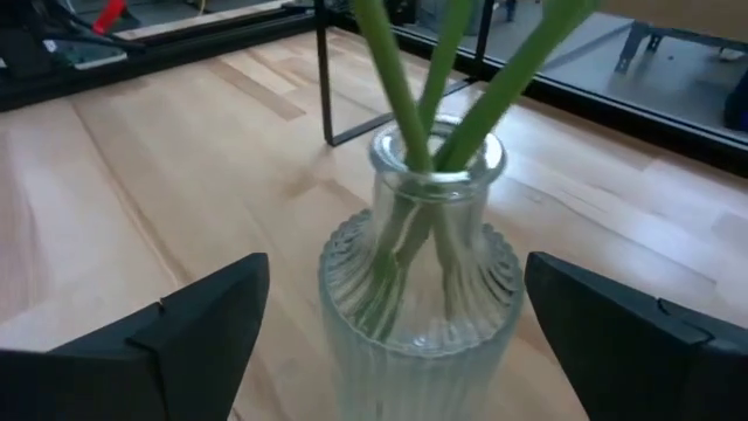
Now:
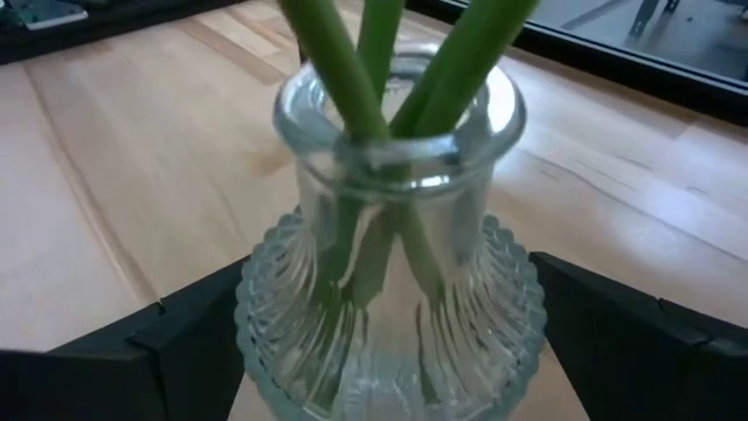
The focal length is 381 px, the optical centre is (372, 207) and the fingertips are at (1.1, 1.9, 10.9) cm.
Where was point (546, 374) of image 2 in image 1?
[531, 357]
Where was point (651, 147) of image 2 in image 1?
[621, 177]
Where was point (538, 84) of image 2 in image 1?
[522, 121]
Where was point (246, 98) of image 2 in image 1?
[270, 132]
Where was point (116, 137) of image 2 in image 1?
[158, 165]
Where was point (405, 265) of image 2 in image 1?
[433, 244]
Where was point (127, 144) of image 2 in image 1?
[169, 172]
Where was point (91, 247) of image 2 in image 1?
[146, 258]
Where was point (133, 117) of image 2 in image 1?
[172, 149]
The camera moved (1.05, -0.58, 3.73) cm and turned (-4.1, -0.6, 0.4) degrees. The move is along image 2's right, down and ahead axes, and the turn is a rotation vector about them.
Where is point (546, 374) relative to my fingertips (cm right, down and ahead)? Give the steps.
Same point in image 1: (531, 357)
Lens distortion: small
With the camera's turn undone = (531, 357) rotated by (4.1, 0.6, -0.4) degrees = (533, 326)
Disparity in y = 326 - 374 = -48 px
Pixels from centre = 326 - 207 = 119 px
Depth = (focal length * move down - pixels from centre * move ahead) / disparity = (381 * (-0.58) - 119 * 3.73) / (-48) = (-220.98 - 443.87) / (-48) = -664.85 / (-48) = 13.9 cm
Right of the camera = (x - centre x) * depth / focal length = (546 - 372) * 13.9 / 381 = 6.3 cm
Down from the camera = (y - centre y) * depth / focal length = (374 - 207) * 13.9 / 381 = 6.1 cm
From the fingertips = (right, down, depth) - fingertips = (6.3, 6.1, 13.9) - (1.1, 1.9, 10.9) = (5.2, 4.2, 3.0) cm
Between the fingers? no
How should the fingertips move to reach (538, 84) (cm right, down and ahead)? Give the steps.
Same point in image 1: (522, 121)
Lens distortion: small
With the camera's turn undone = (522, 121) rotated by (4.1, 0.6, -0.4) degrees = (529, 90)
Disparity in x = 529 - 538 = -9 px, too small to triangulate
Estimated depth ≈ 29.9 cm
Right of the camera ≈ 13.2 cm
Down from the camera ≈ -9.7 cm
From the fingertips = (right, down, depth) - fingertips = (13.2, -9.7, 29.9) - (1.1, 1.9, 10.9) = (12.1, -11.6, 19.0) cm
Between the fingers? no
